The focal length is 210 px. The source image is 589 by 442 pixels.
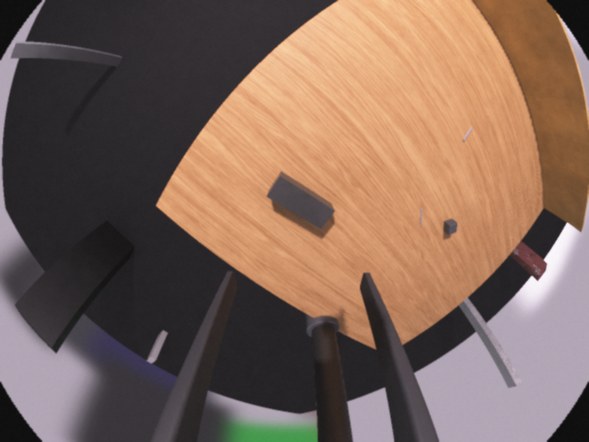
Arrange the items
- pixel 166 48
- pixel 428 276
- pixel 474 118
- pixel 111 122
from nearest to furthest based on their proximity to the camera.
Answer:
pixel 474 118 → pixel 428 276 → pixel 166 48 → pixel 111 122

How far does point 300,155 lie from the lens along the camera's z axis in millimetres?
329

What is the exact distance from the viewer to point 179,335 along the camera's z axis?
6.868 ft

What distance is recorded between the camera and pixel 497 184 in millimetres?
344

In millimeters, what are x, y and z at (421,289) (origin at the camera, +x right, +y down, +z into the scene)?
(347, 188, 477)

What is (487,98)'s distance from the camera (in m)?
0.257

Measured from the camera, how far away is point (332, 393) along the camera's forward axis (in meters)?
0.307

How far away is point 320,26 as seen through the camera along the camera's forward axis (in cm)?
23.0

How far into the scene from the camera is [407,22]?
211mm

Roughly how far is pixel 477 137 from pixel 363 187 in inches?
11.86

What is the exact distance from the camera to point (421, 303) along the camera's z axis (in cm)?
50.5

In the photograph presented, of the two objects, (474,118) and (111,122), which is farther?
(111,122)

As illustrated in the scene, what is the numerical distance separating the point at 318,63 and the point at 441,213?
383mm

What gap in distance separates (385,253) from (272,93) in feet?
1.245

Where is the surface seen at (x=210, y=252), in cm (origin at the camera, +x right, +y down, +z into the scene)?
(-65.5, 24.7, 151.9)

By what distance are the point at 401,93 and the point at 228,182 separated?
1.122ft

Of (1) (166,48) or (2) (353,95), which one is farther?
(1) (166,48)

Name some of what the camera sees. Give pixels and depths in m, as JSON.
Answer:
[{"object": "block", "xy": [300, 200], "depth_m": 0.325}]
